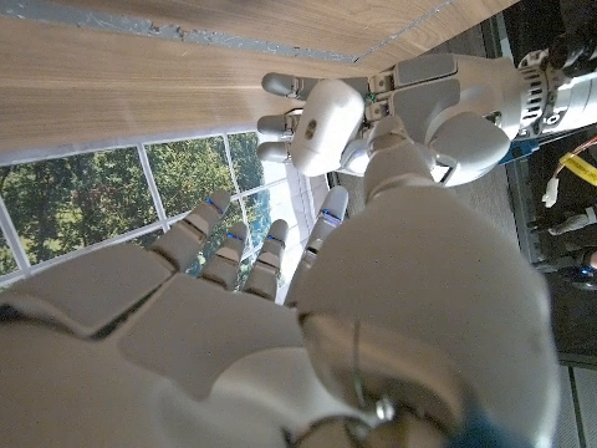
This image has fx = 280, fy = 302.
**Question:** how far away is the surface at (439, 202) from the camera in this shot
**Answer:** Roughly 0.069 m from the viewpoint.

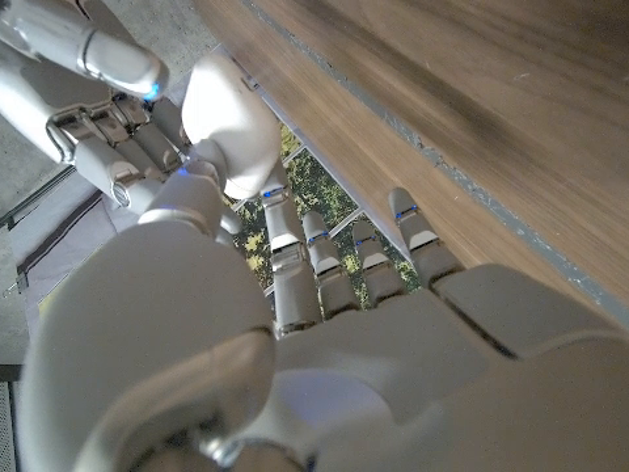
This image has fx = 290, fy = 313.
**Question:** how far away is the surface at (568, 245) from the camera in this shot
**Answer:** Roughly 0.191 m from the viewpoint.

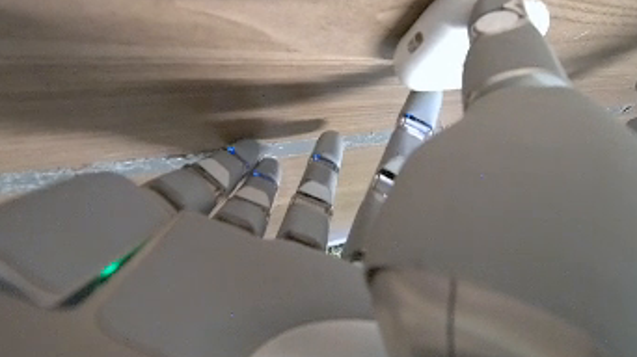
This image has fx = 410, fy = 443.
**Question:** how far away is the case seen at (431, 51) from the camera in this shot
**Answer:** Roughly 0.114 m from the viewpoint.

